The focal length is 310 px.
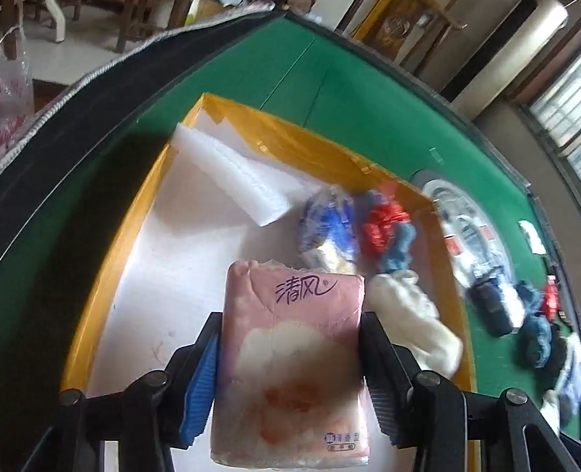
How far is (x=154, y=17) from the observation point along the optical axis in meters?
1.396

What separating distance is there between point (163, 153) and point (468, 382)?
233 mm

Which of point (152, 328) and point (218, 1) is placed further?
point (218, 1)

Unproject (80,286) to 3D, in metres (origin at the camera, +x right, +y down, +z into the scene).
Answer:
(-0.109, 0.026, 0.133)

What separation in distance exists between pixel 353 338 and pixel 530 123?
213.2 centimetres

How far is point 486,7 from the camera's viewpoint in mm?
1362

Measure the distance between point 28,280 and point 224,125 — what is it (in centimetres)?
16.3

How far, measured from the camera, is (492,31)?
4.568ft

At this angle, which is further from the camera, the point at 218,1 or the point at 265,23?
the point at 218,1

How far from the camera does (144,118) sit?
0.213m

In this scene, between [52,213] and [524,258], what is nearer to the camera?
[52,213]

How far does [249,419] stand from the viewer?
8.7cm

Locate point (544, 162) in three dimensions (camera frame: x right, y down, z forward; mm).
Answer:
(1406, -418, 1260)

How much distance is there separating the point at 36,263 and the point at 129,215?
0.223ft

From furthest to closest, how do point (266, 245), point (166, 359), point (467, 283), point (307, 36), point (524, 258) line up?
point (307, 36) > point (524, 258) > point (467, 283) > point (266, 245) > point (166, 359)

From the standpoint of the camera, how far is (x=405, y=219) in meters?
0.224

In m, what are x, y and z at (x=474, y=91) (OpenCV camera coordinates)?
(1.219, -0.968, 1.638)

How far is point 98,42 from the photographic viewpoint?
1302mm

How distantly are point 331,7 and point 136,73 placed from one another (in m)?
2.262

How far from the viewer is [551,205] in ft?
3.785

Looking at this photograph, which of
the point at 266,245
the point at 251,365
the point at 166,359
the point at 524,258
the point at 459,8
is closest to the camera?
the point at 251,365

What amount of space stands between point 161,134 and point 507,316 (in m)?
0.372

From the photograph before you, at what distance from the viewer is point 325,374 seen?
95 mm
